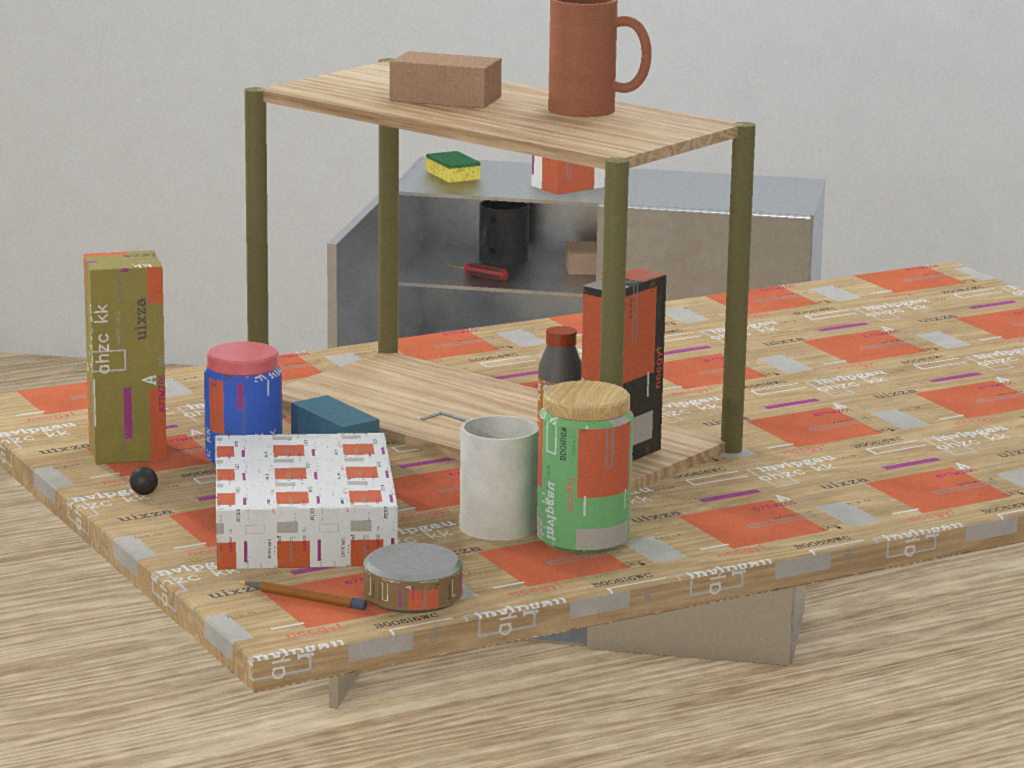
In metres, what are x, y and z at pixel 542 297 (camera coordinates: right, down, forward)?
(0.049, -0.140, 4.752)

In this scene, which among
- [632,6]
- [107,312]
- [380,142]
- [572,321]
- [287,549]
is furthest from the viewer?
[632,6]

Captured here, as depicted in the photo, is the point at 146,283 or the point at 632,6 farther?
the point at 632,6

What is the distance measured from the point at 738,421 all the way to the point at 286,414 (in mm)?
466

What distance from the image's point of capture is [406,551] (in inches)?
99.58

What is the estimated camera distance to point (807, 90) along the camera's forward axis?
566.9cm

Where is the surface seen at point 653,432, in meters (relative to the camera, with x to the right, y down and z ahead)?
(0.138, 0.047, 2.856)

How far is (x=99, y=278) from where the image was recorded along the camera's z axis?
9.132ft

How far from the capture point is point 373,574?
2.49 meters

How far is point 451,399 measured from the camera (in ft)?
9.89

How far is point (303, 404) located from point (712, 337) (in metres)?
0.59

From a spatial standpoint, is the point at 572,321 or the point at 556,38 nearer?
the point at 556,38

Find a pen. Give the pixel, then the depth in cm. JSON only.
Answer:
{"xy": [308, 594], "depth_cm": 250.7}

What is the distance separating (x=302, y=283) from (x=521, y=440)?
337.3 centimetres

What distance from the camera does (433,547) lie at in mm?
2540

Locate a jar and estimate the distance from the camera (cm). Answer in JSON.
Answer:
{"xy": [241, 392], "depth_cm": 280.0}

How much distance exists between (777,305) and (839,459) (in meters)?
0.55

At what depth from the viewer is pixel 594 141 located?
107.46 inches

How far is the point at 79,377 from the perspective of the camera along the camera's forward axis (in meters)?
5.97
